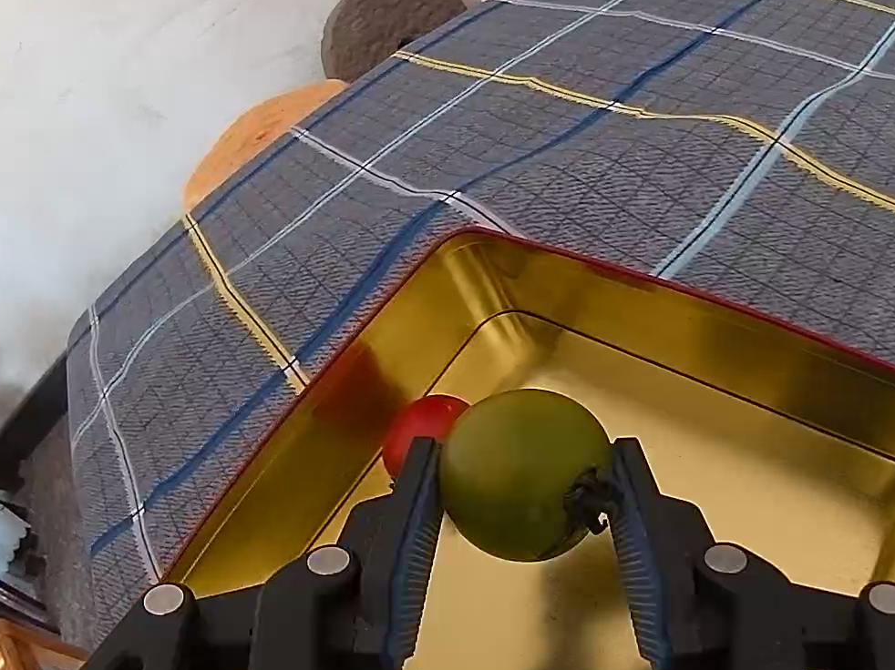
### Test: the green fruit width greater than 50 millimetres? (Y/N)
N

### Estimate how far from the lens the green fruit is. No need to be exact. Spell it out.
one hundred one millimetres

